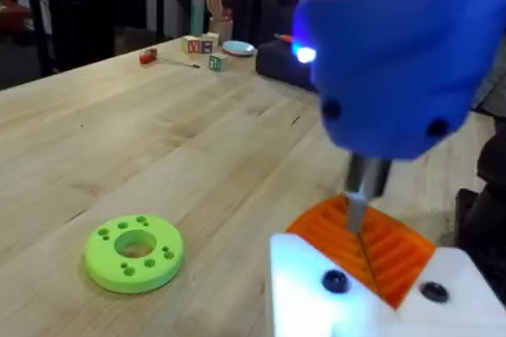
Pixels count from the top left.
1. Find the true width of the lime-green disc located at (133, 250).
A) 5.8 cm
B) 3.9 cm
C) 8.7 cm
C
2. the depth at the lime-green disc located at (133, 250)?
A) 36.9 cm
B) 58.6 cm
A
